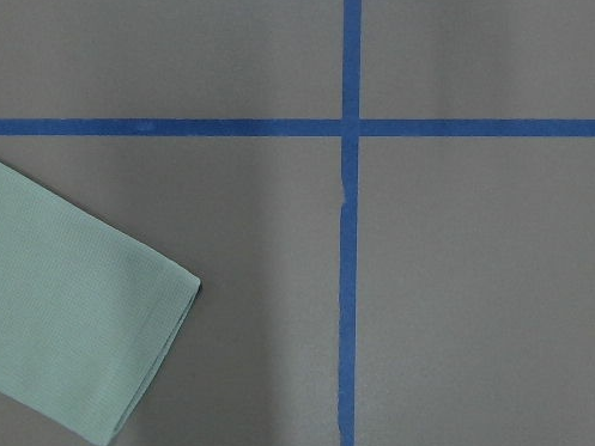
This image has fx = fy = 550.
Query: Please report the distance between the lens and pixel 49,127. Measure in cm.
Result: I'd say 33.1 cm.
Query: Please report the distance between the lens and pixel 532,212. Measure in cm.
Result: I'd say 31.6 cm.
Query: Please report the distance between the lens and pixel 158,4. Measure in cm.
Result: I'd say 31.8 cm.
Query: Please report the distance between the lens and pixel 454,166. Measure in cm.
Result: I'd say 31.6 cm.
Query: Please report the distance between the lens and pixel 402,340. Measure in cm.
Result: I'd say 33.1 cm.
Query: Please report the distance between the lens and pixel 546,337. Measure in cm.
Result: I'd say 32.5 cm.
